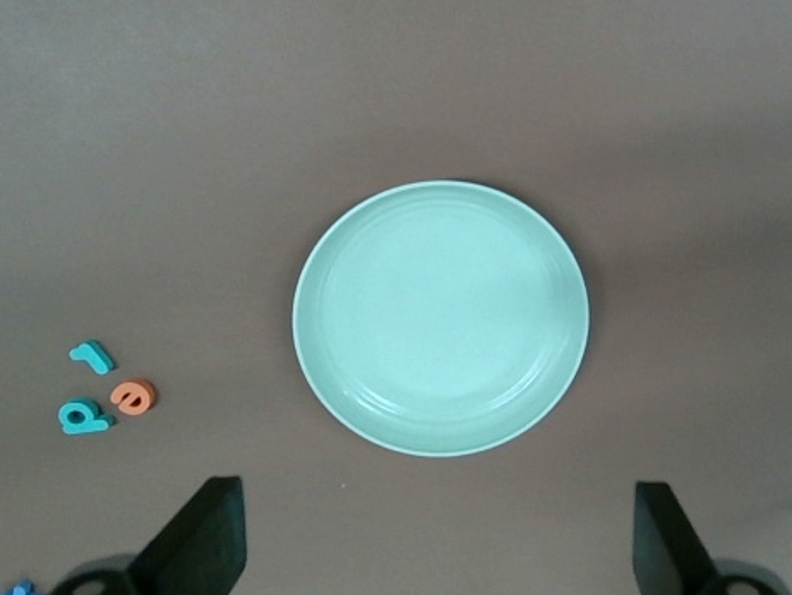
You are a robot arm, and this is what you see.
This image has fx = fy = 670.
Prompt: What is the current distance between the fingertips and the blue plate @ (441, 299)?
Response: Looks like 12.0in.

